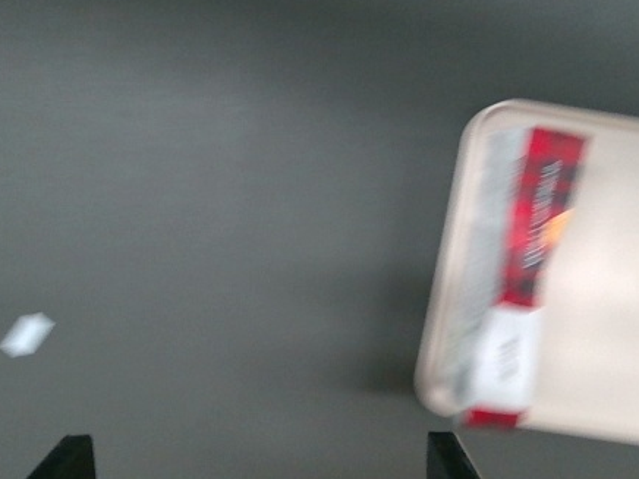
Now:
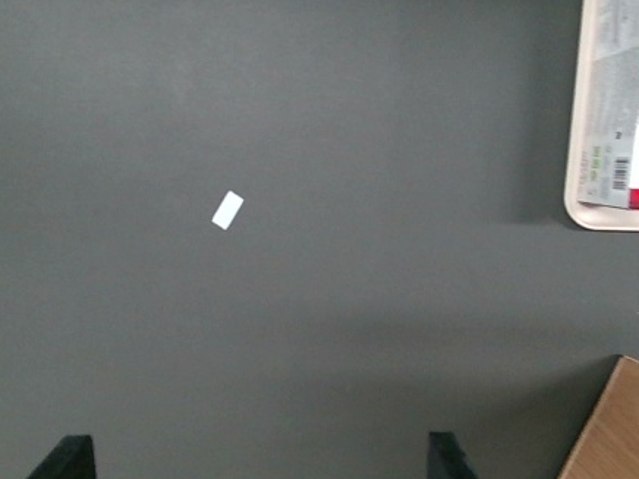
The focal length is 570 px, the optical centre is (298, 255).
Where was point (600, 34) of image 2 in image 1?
[476, 192]
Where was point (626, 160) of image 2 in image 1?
[473, 366]
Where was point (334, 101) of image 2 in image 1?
[160, 226]
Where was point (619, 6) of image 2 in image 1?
[495, 169]
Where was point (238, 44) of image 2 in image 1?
[51, 145]
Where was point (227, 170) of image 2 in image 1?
[26, 289]
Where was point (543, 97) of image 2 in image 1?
[407, 252]
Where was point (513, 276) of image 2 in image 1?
[353, 450]
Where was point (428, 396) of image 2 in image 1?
out of view
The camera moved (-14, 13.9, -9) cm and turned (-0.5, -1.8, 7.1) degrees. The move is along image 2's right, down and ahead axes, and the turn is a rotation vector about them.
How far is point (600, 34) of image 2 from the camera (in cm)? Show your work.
Match in image 1: (476, 192)
Lens distortion: small
Without the rotation = (476, 192) rotated by (0.5, 1.8, -7.1) degrees = (486, 163)
Shift in y = 163 - 34 = 129 px
Pixels from centre = 163 - 255 = -92 px
Depth = (focal length · move down - pixels from centre · move ahead) / shift = (570 · 13.9 - (-92) · (-9)) / 129 = (7923 - 828) / 129 = 7095 / 129 = 55.0 cm
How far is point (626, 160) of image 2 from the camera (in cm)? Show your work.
Match in image 1: (473, 366)
Lens distortion: small
Without the rotation = (473, 366) rotated by (0.5, 1.8, -7.1) degrees = (505, 338)
Shift in y = 338 - 160 = 178 px
Pixels from centre = 338 - 255 = 83 px
Depth = (focal length · move down - pixels from centre · move ahead) / shift = (570 · 13.9 - 83 · (-9)) / 178 = (7923 - (-747)) / 178 = 8670 / 178 = 48.7 cm
